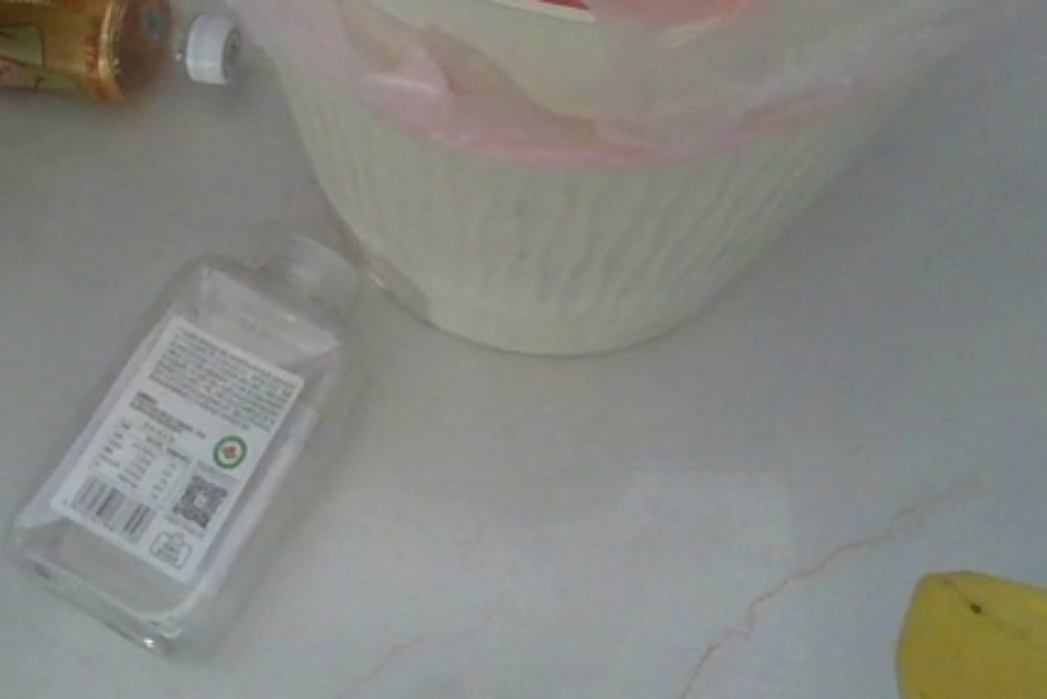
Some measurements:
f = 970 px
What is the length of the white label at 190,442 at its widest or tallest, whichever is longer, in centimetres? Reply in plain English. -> A ruler laid along the white label at 190,442 would read about 8.2 centimetres.
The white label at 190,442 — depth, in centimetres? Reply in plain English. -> The z-distance from the camera to the white label at 190,442 is 35.8 centimetres.
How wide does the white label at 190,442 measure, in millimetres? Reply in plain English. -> A gripper closing on the white label at 190,442 needs an opening of about 58 millimetres.
